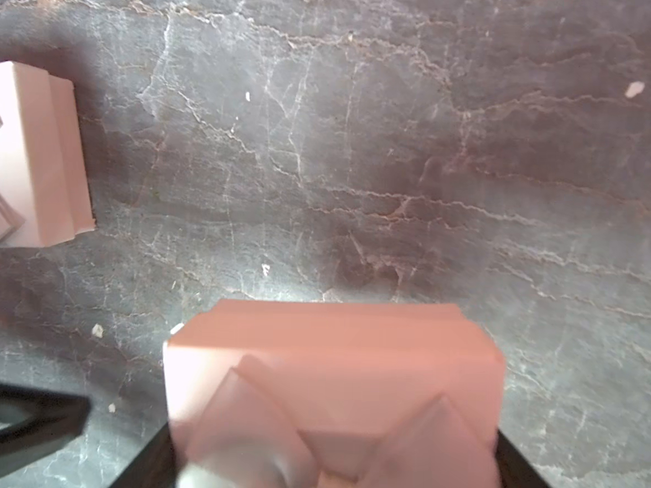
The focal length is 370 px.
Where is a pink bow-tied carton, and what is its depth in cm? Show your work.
Pixel: (335, 405)
Edge pixels: (171, 434), (496, 434)
Size in the image = 496 − 171 = 325 px
Real size ≈ 7.0 cm
Distance from the camera = focal length × real size ÷ size in the image = 370 × 7.0 ÷ 325 = 8.0 cm
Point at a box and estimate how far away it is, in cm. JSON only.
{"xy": [350, 368], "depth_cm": 7.7}
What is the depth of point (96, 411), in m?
0.217
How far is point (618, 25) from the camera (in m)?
0.157
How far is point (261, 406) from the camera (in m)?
0.076
